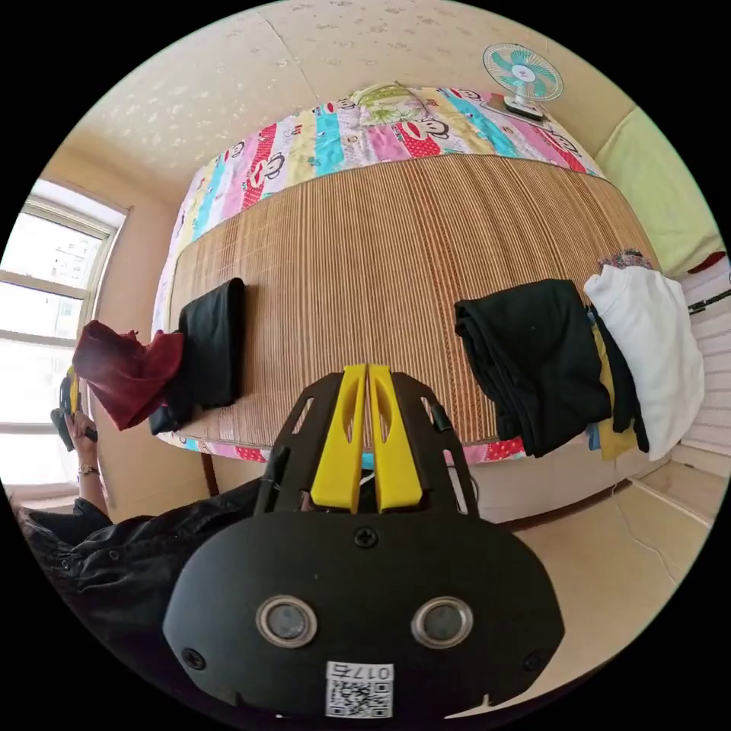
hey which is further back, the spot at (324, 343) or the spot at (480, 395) the spot at (324, 343)
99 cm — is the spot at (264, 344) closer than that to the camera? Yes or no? yes
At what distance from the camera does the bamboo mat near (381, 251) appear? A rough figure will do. about 46 cm
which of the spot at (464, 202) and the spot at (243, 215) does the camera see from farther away the spot at (243, 215)
